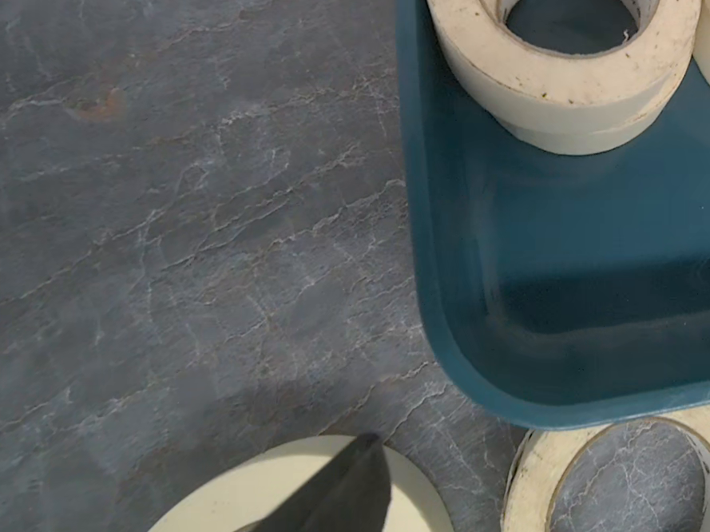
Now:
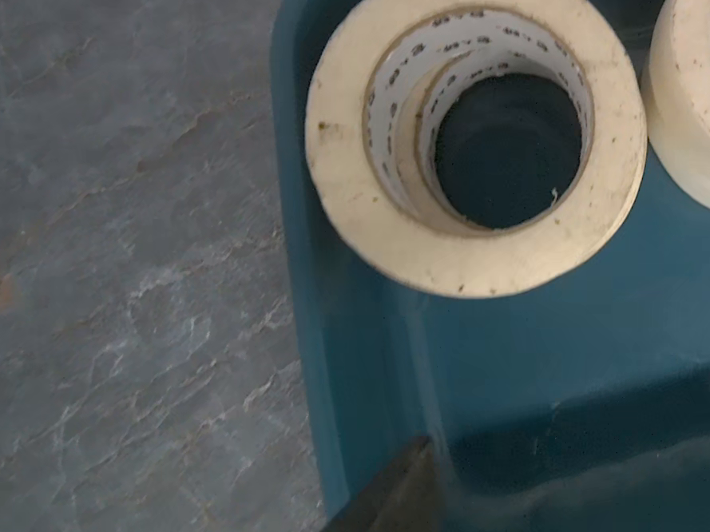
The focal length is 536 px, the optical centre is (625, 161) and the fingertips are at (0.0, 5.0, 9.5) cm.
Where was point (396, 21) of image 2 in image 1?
out of view
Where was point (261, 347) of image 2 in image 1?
[333, 182]
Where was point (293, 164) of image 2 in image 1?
out of view
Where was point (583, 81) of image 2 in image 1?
out of view
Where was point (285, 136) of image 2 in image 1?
out of view
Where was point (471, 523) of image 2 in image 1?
[516, 347]
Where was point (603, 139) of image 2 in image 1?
out of view
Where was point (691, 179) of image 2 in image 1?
out of view
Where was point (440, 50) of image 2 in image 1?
out of view
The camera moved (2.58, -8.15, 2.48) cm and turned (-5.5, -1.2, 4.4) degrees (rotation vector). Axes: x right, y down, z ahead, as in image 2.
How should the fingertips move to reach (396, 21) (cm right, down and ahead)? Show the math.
Same point in image 1: out of view, so can't triangulate
Estimated depth ≈ 19.1 cm
Right of the camera ≈ -8.2 cm
Down from the camera ≈ -4.7 cm
Offset = (right, down, depth) − fingertips = (-8.2, -4.7, 19.1) − (0.0, 5.0, 9.5) = (-8.2, -9.7, 9.6) cm
Between the fingers? no
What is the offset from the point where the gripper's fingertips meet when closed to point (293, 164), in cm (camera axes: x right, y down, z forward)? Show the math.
Same point in image 1: out of view, so can't triangulate
Estimated depth ≈ 18.2 cm
Right of the camera = (x − centre x) × depth / focal length = (293 − 625) × 18.2 / 536 = -11.3 cm
Down from the camera = (y − centre y) × depth / focal length = (164 − 161) × 18.2 / 536 = 0.1 cm
Offset = (right, down, depth) − fingertips = (-11.3, 0.1, 18.2) − (0.0, 5.0, 9.5) = (-11.3, -4.9, 8.7) cm
Between the fingers? no
